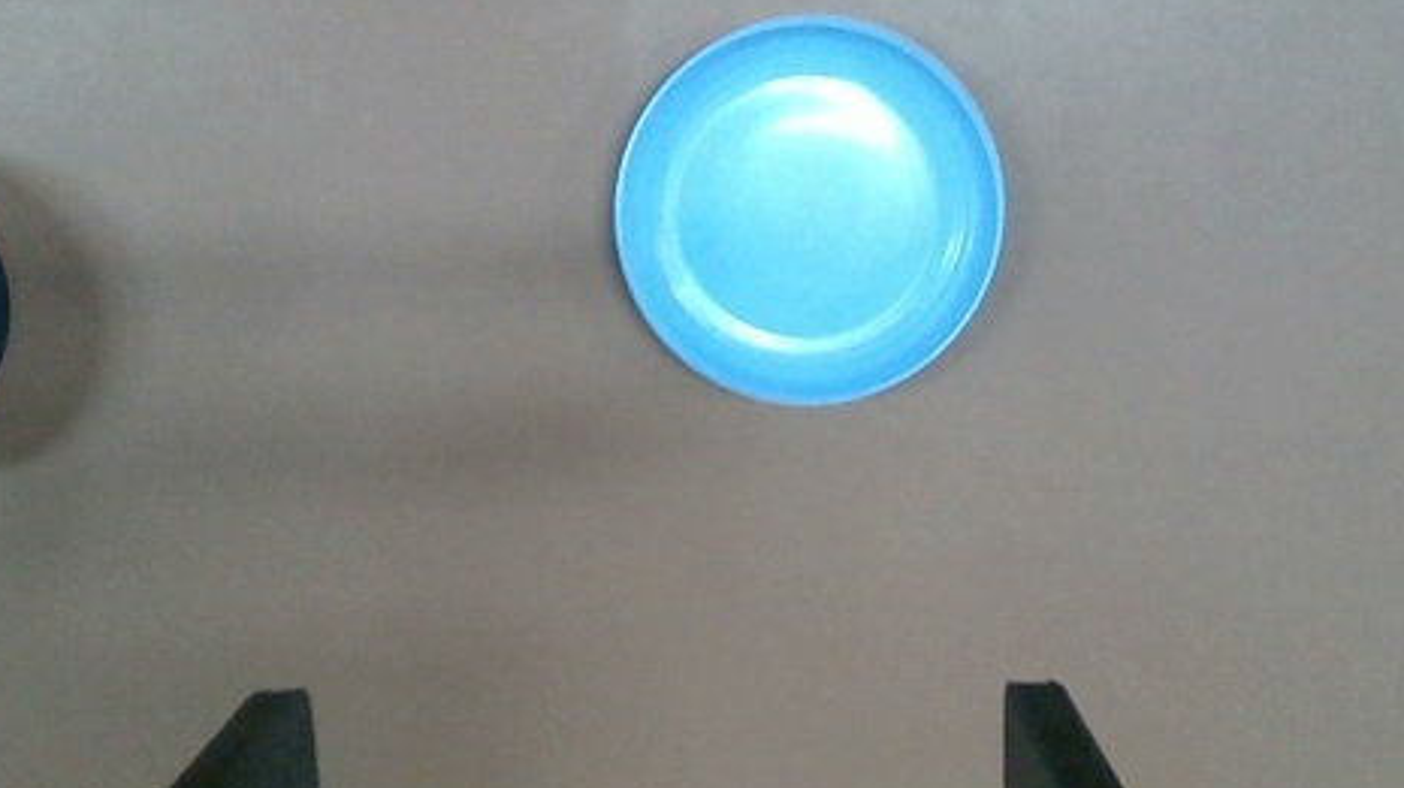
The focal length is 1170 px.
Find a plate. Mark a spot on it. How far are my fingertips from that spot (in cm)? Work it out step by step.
Where the fingertips would meet: pixel (660, 704), depth ≈ 16.4 cm
Plate: pixel (807, 182), depth ≈ 60.6 cm
Ahead = object depth - fingertip depth = 60.6 - 16.4 = 44.2 cm
Right of the fingertips ≈ 4.7 cm
Down from the fingertips ≈ -11.0 cm
Total distance = sqrt(ahead^2 + right^2 + down^2) = sqrt(44.2^2 + 4.7^2 + (-11.0)^2) = 45.8 cm
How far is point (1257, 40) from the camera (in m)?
0.596
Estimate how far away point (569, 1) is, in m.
0.601
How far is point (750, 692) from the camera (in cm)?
65.9
